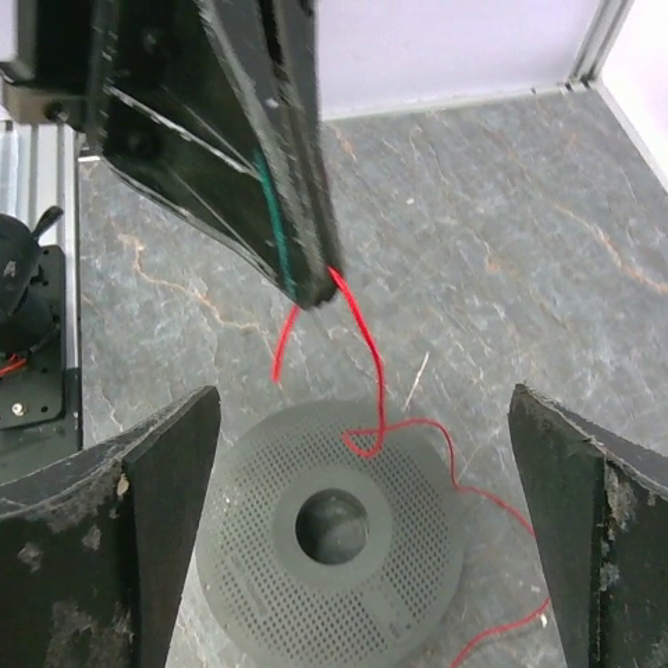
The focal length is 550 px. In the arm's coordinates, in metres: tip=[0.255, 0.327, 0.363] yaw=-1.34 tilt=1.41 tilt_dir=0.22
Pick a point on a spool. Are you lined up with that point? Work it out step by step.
Spool: at (331, 536)
Where the gripper would land if it went straight down: (331, 569)
Gap right in the image ≈ -0.001 m
Gap up in the image ≈ 0.026 m
Image right, in the arm's axes = (cos(yaw), sin(yaw)) = (cos(-1.34), sin(-1.34)) = (0.229, -0.973)
Image up, in the arm's axes = (-sin(yaw), cos(yaw)) = (0.973, 0.229)
Move = gap right · image right + gap up · image up = -0.001 · (0.229, -0.973) + 0.026 · (0.973, 0.229) = (0.025, 0.007) m
Goal = tip + move = (0.255, 0.327) + (0.025, 0.007) = (0.280, 0.334) m
Length of the move = √(0.025² + 0.007²) = 0.026 m
Lined up (within 0.02 m)? 0.026 ≥ 0.02, so no
